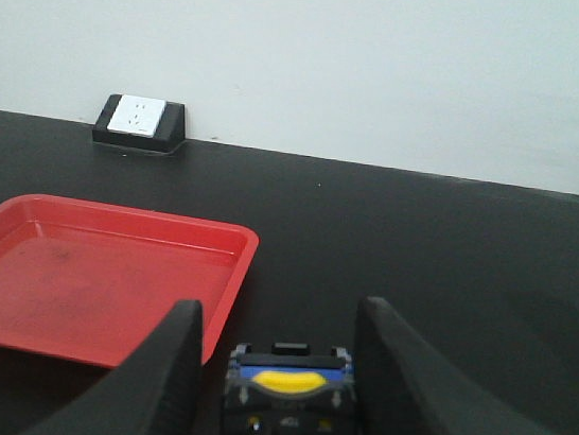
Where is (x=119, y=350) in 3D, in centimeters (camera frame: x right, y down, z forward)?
(-16.1, 12.6, 49.7)

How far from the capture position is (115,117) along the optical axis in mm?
961

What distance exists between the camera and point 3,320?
1.697 ft

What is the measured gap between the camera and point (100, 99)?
102.1cm

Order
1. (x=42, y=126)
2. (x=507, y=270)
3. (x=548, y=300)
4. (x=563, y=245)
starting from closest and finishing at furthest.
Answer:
1. (x=548, y=300)
2. (x=507, y=270)
3. (x=563, y=245)
4. (x=42, y=126)

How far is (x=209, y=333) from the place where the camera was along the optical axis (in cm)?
48.6

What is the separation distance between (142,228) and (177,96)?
405 millimetres

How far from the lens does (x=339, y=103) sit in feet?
3.115

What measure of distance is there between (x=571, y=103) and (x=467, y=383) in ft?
3.097

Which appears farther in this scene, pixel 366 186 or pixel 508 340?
pixel 366 186

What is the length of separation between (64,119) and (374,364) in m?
1.081

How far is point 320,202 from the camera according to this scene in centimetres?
82.8

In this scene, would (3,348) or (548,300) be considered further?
(548,300)

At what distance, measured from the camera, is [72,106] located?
1.037 m

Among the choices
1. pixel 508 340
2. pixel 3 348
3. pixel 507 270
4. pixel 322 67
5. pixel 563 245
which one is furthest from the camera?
pixel 322 67

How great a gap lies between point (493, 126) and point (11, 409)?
2.722ft

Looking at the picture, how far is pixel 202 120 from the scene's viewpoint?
3.302 ft

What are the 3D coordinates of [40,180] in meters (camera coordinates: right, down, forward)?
(-0.381, -0.056, 0.800)

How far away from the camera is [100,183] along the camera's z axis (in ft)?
2.676

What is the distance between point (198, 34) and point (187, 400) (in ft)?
3.015

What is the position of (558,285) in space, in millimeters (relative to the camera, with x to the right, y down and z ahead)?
(340, 87, 678)

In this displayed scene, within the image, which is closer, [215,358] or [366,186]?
[215,358]

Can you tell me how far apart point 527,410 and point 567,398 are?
1.91 inches
